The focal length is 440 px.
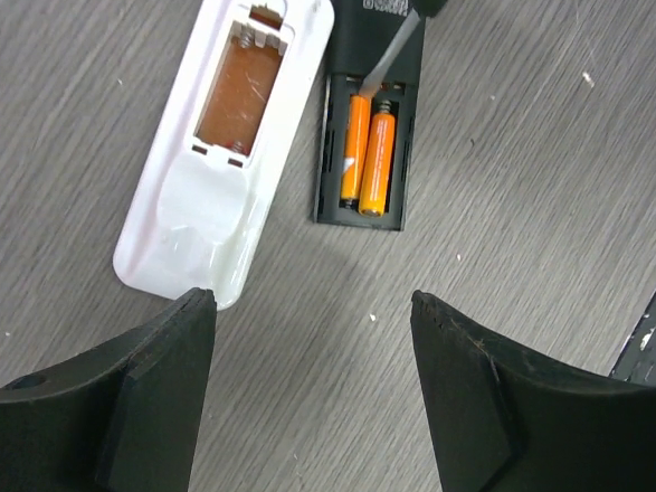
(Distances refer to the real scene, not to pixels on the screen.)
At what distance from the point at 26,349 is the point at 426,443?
6.88 inches

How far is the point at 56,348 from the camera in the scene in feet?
0.55

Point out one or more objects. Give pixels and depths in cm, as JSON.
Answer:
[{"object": "white remote", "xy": [207, 200], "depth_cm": 15.9}]

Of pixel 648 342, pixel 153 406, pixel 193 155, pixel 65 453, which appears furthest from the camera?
pixel 648 342

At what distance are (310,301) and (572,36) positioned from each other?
18.0 cm

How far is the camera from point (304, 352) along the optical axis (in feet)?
0.62

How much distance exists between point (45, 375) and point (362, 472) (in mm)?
157

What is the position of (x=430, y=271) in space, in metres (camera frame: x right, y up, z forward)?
(0.047, -0.012, 0.201)

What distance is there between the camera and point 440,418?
0.12m

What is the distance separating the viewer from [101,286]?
171 mm

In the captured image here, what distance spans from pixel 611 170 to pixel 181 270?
0.21m

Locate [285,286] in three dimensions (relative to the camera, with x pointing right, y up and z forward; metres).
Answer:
(-0.018, -0.017, 0.187)

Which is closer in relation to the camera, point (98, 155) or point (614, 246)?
point (98, 155)

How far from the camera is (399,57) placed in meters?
0.18

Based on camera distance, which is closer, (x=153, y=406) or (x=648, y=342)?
(x=153, y=406)

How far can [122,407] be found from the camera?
0.255ft

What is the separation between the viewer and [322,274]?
19.0 centimetres

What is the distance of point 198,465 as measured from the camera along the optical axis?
0.18 metres
